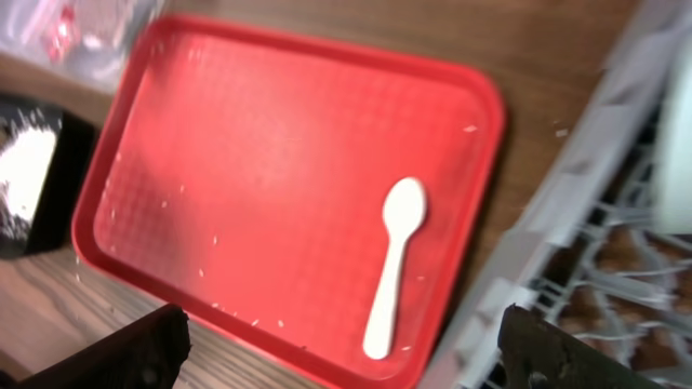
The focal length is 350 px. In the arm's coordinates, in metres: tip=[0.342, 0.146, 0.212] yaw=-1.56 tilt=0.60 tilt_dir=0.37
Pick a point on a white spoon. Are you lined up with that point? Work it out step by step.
White spoon: pixel (395, 265)
Where the gripper would land if lowered straight down: (401, 264)
Offset right in the picture ≈ -0.005 m
Offset up in the picture ≈ 0.000 m
Picture right, in the arm's axes = (cos(yaw), sin(yaw)) = (cos(-1.56), sin(-1.56)) = (0.011, -1.000)
Picture up, in the arm's axes = (-sin(yaw), cos(yaw)) = (1.000, 0.011)
Move = offset right × picture right + offset up × picture up = -0.005 × (0.011, -1.000) + 0.000 × (1.000, 0.011) = (0.000, 0.005) m
New position = tip + move = (0.342, 0.146) + (0.000, 0.005) = (0.342, 0.151) m
Distance to move = √(0.000² + 0.005²) = 0.005 m
Lined up (within 0.02 m)? 0.005 < 0.02, so yes
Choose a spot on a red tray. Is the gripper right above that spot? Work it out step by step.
Red tray: pixel (270, 151)
Where the gripper would land if lowered straight down: (401, 264)
Offset right in the picture ≈ -0.129 m
Offset up in the picture ≈ 0.108 m
Picture right, in the arm's axes = (cos(yaw), sin(yaw)) = (cos(-1.56), sin(-1.56)) = (0.011, -1.000)
Picture up, in the arm's axes = (-sin(yaw), cos(yaw)) = (1.000, 0.011)
Move = offset right × picture right + offset up × picture up = -0.129 × (0.011, -1.000) + 0.108 × (1.000, 0.011) = (0.107, 0.130) m
New position = tip + move = (0.342, 0.146) + (0.107, 0.130) = (0.449, 0.276) m
Distance to move = √(0.107² + 0.130²) = 0.168 m
Lined up (within 0.02 m)? 0.168 ≥ 0.02, so no
